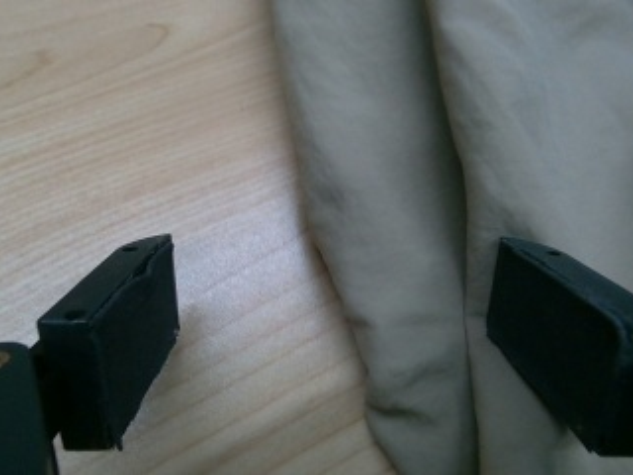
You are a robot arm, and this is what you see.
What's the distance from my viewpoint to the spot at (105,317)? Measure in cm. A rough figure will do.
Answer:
Approximately 6 cm.
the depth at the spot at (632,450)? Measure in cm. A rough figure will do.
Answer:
Approximately 7 cm.
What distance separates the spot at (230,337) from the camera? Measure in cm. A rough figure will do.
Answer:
Approximately 11 cm.
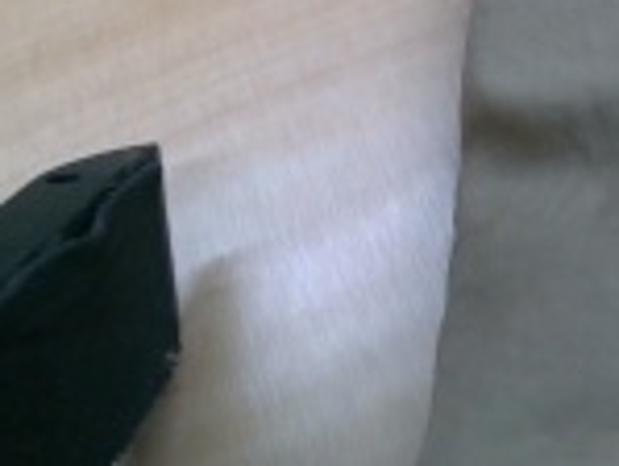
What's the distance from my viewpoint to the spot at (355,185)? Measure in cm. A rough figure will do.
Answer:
Approximately 11 cm.
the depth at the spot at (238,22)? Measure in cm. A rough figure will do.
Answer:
Approximately 12 cm.
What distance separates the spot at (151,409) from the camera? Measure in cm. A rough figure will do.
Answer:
Approximately 10 cm.
